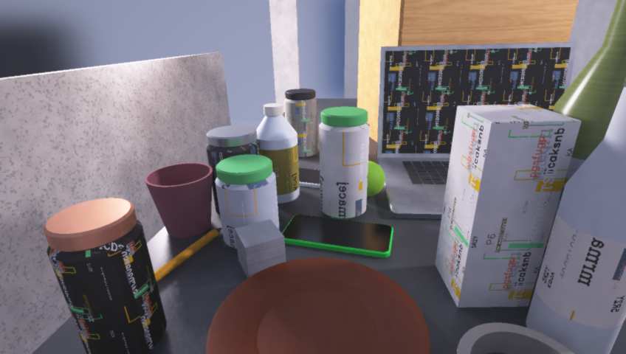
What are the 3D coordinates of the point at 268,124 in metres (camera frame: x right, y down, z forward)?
(-0.068, -0.080, 0.514)

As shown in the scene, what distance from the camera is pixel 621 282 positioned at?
0.240 m

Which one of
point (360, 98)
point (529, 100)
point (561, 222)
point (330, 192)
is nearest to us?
point (561, 222)

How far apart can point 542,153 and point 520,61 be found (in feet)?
1.554

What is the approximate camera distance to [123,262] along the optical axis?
25.2 cm

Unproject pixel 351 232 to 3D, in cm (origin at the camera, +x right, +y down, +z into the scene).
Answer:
(5.0, 7.4, 44.7)

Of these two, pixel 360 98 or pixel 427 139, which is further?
pixel 360 98

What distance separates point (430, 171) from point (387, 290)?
1.129 feet

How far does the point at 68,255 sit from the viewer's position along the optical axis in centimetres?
23.6

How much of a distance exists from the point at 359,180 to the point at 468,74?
36.3 cm

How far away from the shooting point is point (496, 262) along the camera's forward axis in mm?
310

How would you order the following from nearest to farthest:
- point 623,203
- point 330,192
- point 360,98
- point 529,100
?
point 623,203, point 330,192, point 529,100, point 360,98

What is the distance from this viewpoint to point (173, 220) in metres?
0.445

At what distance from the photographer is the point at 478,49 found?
0.644 m

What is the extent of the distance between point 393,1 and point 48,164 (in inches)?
29.68

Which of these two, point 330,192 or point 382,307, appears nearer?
point 382,307

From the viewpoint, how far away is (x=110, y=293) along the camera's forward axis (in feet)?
0.824

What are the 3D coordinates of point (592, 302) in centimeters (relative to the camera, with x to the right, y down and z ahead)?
(20.8, 9.4, 25.1)

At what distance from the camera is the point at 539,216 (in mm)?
291

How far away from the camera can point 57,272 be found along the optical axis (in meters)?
0.243

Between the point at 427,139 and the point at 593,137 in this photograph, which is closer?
the point at 593,137

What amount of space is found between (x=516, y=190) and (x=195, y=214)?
0.368m

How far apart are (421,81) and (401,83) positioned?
0.039m
